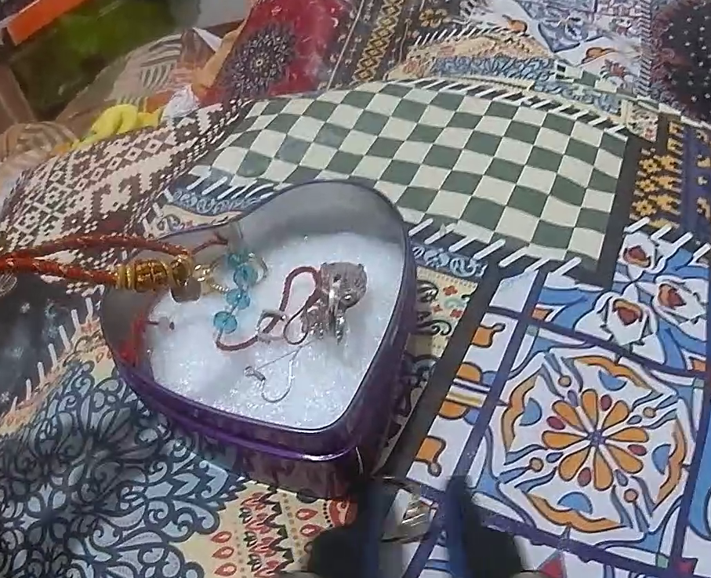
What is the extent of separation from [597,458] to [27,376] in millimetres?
236

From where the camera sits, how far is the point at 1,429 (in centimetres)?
16.4

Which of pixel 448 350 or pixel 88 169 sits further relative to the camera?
pixel 88 169

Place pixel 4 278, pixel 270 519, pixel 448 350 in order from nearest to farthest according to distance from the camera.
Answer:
pixel 270 519 → pixel 448 350 → pixel 4 278

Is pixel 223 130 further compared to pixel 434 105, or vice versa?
pixel 223 130

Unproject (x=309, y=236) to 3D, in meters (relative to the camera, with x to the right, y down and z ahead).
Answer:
(-0.016, -0.018, 0.166)

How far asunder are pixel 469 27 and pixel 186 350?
44.5 cm

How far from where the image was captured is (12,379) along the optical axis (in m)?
0.187

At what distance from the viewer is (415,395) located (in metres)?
0.143

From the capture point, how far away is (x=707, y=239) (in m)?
0.168

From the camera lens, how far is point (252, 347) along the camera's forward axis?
13.9 centimetres

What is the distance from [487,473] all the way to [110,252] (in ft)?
0.704

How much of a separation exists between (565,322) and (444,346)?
42 millimetres

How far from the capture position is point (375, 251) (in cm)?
14.8

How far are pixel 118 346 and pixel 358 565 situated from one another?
9.6cm

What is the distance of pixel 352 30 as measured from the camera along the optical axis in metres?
0.508

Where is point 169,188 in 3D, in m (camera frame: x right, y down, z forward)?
(-0.100, -0.057, 0.245)

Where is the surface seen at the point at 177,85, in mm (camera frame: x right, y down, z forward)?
(-365, -425, 883)

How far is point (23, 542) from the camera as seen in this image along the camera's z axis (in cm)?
11.3

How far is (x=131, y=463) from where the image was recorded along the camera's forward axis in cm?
13.4

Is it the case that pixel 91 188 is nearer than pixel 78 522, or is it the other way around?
pixel 78 522

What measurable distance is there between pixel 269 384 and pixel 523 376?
7.5 centimetres

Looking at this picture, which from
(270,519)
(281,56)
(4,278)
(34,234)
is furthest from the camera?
(281,56)
